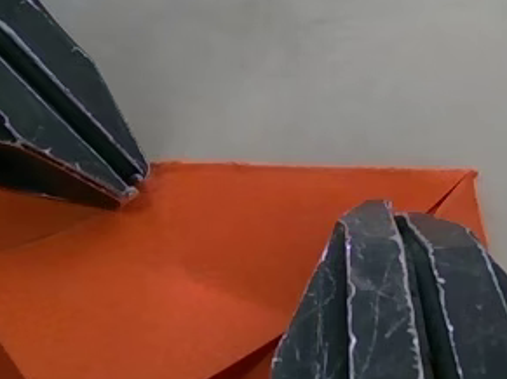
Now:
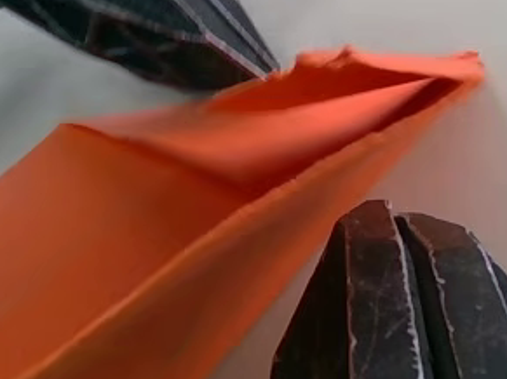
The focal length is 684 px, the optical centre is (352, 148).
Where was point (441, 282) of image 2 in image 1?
on the gripper
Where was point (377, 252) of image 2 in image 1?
on the gripper
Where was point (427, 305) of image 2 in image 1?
on the gripper
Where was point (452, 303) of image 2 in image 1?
on the gripper
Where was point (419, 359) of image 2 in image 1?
on the gripper
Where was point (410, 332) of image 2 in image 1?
on the gripper
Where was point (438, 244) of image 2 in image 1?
on the gripper
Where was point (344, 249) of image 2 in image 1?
on the gripper
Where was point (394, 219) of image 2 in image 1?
on the gripper
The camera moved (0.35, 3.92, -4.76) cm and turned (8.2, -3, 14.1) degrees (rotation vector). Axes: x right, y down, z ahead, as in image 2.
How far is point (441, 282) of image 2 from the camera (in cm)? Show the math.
Match in image 1: it moves with the camera, so can't triangulate
Estimated depth ≈ 7.2 cm
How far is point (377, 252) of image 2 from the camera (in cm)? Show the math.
Match in image 1: it moves with the camera, so can't triangulate
Estimated depth ≈ 7.7 cm
